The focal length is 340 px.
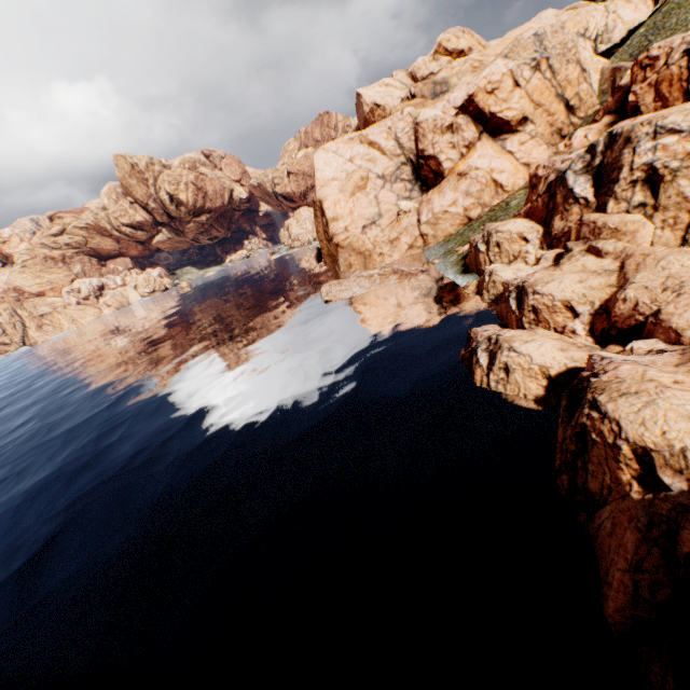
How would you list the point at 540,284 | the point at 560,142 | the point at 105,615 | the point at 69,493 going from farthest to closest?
1. the point at 560,142
2. the point at 69,493
3. the point at 540,284
4. the point at 105,615

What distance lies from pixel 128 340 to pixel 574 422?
71985 mm

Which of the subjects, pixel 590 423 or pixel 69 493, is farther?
pixel 69 493

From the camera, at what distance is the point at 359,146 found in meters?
59.4

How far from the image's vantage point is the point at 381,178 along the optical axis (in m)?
59.3

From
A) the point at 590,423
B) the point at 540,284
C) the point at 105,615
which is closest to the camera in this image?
the point at 590,423

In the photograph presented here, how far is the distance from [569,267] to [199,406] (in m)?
28.2

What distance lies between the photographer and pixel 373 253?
172 feet

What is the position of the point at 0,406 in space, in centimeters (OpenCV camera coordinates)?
(-5017, 903, 5025)

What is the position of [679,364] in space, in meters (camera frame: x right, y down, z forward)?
(10.83, 0.65, 11.16)

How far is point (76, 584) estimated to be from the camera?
50.5 ft

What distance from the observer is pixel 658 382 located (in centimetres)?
975

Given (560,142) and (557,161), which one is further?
(560,142)

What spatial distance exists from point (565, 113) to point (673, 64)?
1516cm

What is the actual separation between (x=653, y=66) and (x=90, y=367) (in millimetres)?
84964

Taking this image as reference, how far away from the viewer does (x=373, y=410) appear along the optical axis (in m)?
19.9

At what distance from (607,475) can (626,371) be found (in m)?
3.32

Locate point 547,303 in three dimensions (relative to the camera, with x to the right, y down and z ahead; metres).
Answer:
(11.48, -2.36, 19.59)

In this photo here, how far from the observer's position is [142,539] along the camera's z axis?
16.6 metres

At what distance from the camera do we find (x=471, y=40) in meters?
70.4

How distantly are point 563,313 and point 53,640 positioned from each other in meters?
27.4

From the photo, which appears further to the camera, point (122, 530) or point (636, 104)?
point (636, 104)

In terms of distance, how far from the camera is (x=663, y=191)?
794 inches
